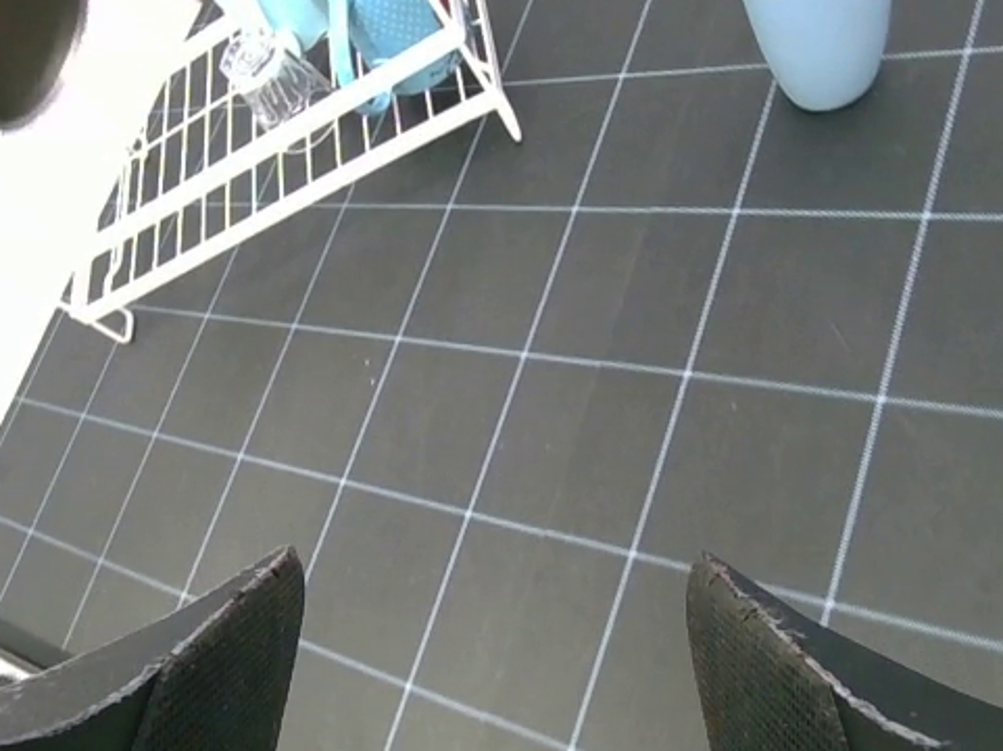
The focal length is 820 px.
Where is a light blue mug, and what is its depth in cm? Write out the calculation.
Pixel: (818, 19)
Endpoints: (757, 40), (885, 40)
Span in pixels = 885 - 757 = 128 px
Real span ~ 6.7 cm
Depth = focal length * real span / span in pixels = 820 * 6.7 / 128 = 42.9 cm
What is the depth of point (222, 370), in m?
0.650
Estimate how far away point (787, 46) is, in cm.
43.8
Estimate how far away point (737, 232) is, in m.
0.482
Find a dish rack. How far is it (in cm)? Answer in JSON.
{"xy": [205, 182], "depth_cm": 56.4}
